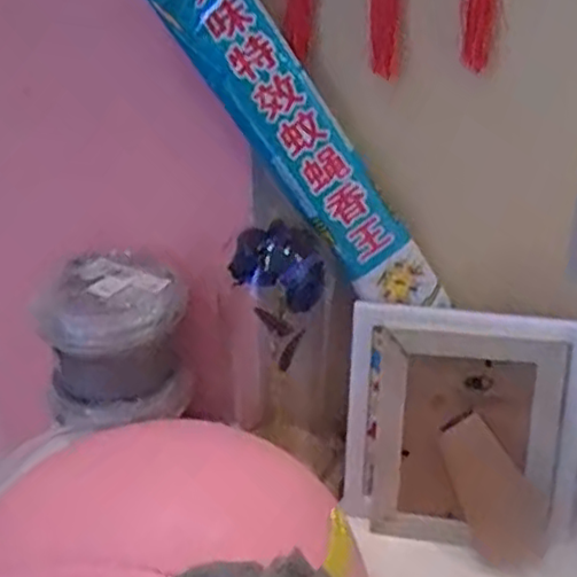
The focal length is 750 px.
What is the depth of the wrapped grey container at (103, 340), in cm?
58.0
